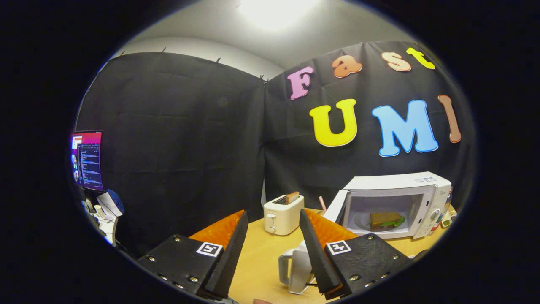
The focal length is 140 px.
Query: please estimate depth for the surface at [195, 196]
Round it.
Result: 72 cm
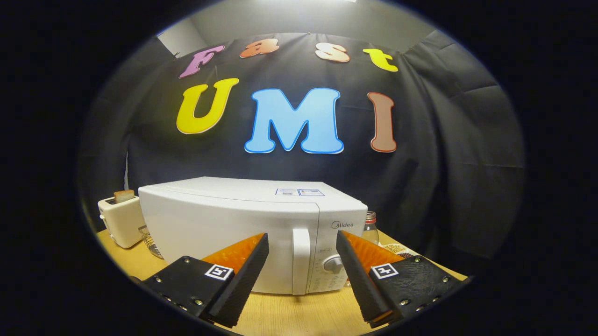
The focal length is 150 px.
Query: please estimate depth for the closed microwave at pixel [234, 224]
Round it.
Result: 18 cm
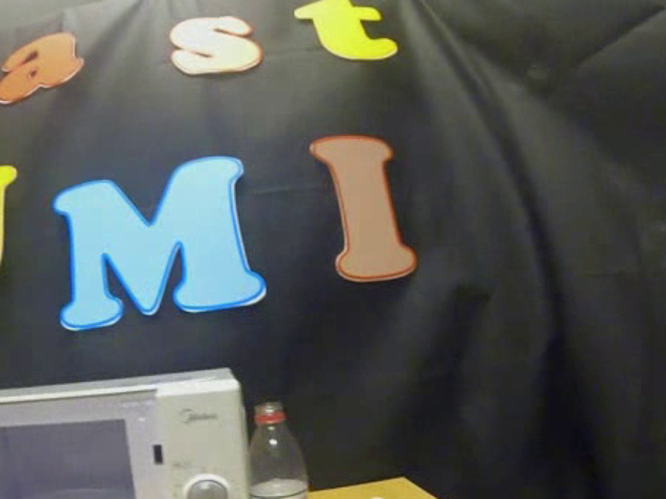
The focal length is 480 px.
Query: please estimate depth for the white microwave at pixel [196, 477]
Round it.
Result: 36 cm
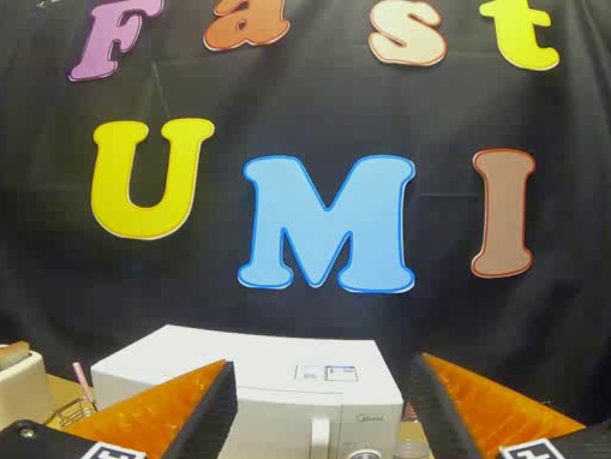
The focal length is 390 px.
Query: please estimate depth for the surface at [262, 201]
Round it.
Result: 78 cm
